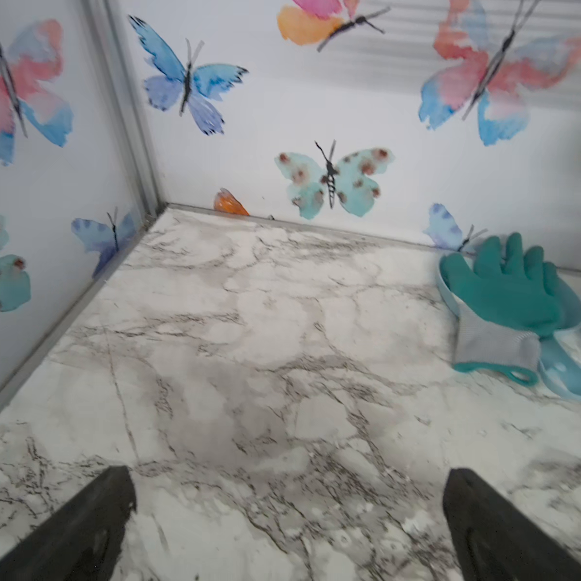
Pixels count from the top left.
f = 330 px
Left of the end effector or right of it, where's the light-blue scoop at x=564, y=373? Answer: From what I can see, right.
How far is the light-blue scoop at x=564, y=373 from me, looking through this camera, in cm? Answer: I'd say 26.9 centimetres.
